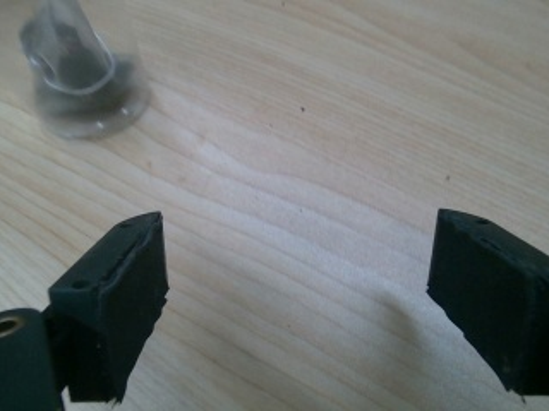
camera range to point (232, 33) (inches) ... 7
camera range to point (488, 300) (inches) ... 3
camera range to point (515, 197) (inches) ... 5
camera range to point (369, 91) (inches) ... 6
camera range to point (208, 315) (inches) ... 5
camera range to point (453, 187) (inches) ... 5
